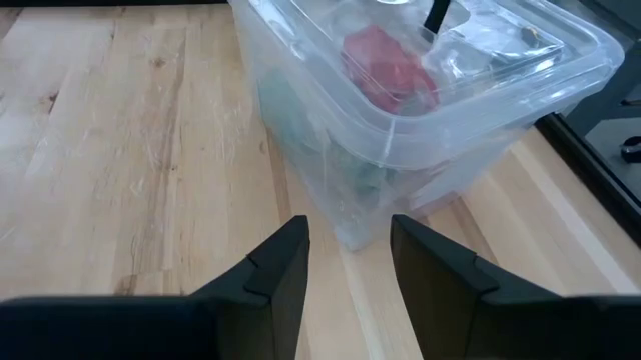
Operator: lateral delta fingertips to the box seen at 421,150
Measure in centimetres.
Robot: right 3.9
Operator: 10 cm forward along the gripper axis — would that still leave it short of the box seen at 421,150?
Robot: No
